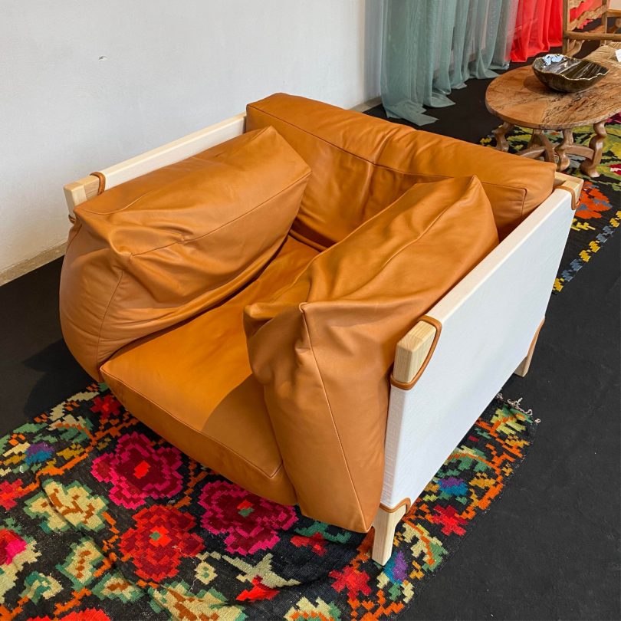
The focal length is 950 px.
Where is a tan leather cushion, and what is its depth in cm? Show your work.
Location: (357, 340)
Edge pixels: (299, 502), (434, 183)
Apparent size = √((434 - 299)² + (502 - 183)²) = 346 px
True size ≈ 74.9 cm
Depth = focal length × true size / apparent size = 950 × 74.9 / 346 = 205.7 cm
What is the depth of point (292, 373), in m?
1.967
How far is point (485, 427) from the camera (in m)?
2.787
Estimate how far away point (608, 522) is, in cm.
253.3
